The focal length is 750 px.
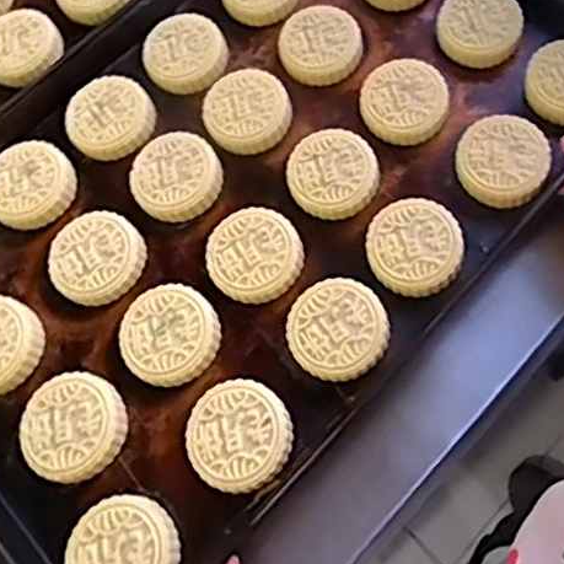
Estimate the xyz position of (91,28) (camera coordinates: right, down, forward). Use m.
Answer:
(-0.182, -0.243, 0.706)

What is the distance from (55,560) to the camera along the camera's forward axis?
22.37 inches

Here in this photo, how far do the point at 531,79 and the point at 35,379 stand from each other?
456mm

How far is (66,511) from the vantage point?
58.6 cm

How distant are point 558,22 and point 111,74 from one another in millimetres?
396

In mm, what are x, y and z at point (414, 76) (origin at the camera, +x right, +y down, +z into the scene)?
(110, -171, 596)

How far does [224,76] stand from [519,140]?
25.8cm

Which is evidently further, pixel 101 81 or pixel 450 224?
pixel 101 81

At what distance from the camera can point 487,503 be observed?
53.18 inches

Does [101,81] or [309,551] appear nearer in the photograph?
[309,551]

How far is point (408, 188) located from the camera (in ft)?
1.962

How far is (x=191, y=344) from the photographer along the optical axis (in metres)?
0.569

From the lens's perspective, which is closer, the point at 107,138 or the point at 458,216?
the point at 458,216

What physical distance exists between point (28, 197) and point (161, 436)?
22.7 cm

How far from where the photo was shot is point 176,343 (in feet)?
1.872

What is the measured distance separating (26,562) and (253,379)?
193 millimetres

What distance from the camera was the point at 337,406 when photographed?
557mm

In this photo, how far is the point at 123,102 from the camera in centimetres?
64.6

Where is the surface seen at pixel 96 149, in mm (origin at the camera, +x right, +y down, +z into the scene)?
(-157, -116, 647)

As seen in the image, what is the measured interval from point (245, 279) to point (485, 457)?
3.100 feet

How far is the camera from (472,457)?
1.386m
